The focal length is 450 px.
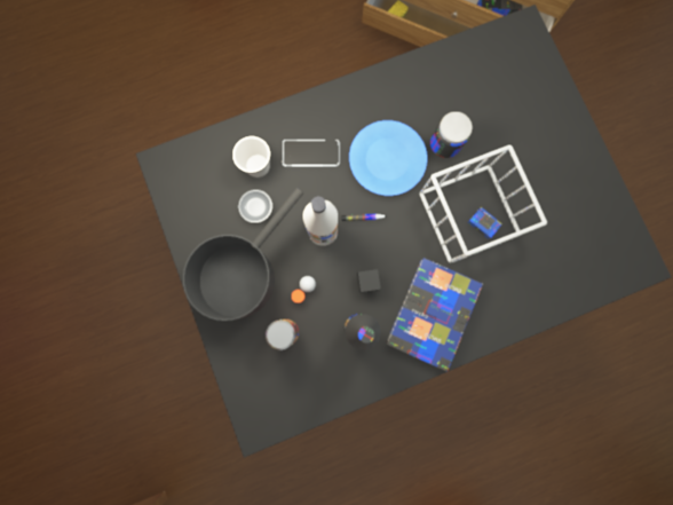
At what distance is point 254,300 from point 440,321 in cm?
47.1

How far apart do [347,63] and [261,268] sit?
1.48m

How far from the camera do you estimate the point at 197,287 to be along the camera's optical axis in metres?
1.12

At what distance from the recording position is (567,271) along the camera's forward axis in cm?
115.6

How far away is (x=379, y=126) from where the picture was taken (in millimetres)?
1192

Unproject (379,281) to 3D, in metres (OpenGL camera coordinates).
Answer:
(0.107, -0.071, -1.103)

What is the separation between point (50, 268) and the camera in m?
2.10

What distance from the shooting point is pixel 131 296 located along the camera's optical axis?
207.8 cm

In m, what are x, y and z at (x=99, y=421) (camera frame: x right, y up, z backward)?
(-1.059, -0.756, -2.005)

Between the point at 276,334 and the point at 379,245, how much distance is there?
35.5cm

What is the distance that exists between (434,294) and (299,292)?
0.34 meters

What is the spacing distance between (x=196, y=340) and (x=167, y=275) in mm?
333

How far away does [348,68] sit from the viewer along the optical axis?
2225 mm

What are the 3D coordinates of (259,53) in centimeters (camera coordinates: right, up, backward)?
(-38.6, 99.7, -223.6)

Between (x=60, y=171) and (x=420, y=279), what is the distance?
191.0 cm

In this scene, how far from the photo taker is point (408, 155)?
3.914ft

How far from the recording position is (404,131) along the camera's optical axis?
1.19 meters

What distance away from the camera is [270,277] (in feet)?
3.51
